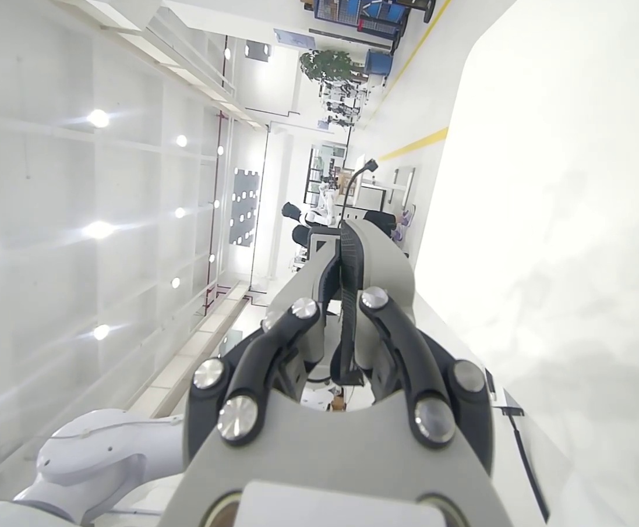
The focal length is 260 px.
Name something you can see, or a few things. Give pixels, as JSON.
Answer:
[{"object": "zip tie", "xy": [346, 200]}, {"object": "small knob", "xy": [373, 165]}]

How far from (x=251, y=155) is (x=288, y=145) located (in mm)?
1027

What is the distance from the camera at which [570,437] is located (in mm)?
252

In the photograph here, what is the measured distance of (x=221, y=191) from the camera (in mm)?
6967

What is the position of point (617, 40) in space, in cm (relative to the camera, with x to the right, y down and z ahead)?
(30.6, -22.8, 21.5)

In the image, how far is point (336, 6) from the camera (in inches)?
134.91

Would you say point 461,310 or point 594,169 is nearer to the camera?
point 594,169

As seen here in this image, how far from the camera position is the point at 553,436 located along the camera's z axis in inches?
10.59

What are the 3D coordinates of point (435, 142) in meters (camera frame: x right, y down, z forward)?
(1.070, -1.105, 2.167)

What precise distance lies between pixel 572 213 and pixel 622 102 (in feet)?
0.366

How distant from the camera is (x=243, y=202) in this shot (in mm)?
7090

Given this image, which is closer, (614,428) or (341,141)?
(614,428)

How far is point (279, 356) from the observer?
0.078m

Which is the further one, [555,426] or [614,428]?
[555,426]

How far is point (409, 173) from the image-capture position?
2777mm

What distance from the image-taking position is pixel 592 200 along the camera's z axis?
0.777 feet

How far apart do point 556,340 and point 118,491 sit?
0.661 meters

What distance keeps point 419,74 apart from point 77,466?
380.3 centimetres
